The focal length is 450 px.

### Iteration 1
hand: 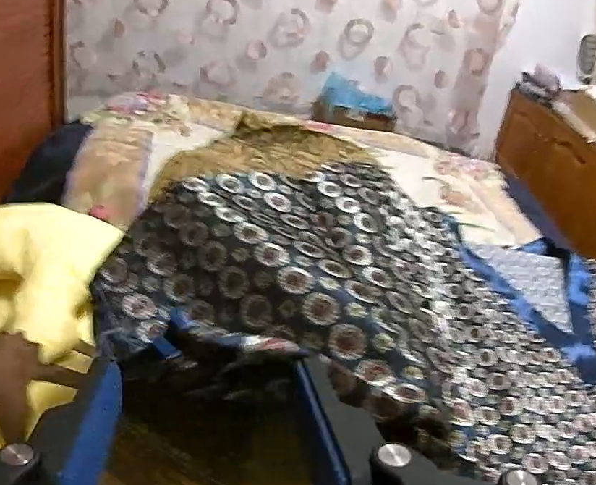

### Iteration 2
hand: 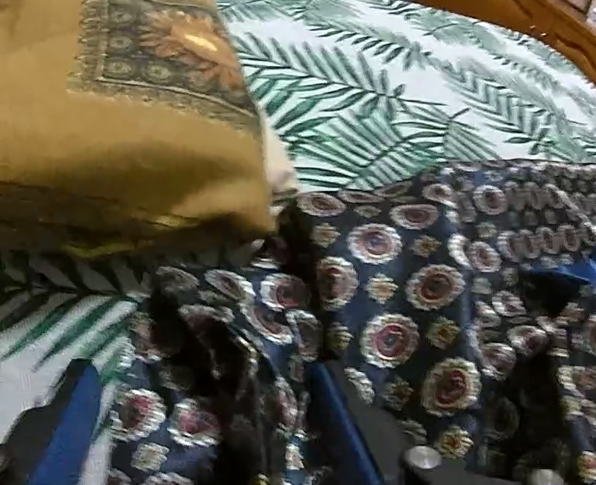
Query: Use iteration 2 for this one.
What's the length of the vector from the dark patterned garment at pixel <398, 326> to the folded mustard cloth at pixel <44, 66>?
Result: Close to 0.14m.
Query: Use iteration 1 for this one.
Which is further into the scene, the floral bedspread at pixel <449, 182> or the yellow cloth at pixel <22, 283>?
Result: That would be the floral bedspread.
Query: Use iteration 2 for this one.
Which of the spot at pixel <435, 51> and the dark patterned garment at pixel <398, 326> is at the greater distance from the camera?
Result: The spot at pixel <435, 51> is the farther one.
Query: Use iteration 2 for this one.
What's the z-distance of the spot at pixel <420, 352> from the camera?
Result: Somewhere near 0.13m.
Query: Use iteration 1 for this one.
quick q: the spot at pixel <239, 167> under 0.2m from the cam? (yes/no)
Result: no
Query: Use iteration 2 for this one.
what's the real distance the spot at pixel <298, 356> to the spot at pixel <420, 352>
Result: Approximately 0.04m.
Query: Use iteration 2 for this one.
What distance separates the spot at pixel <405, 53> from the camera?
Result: Roughly 0.31m from the viewpoint.
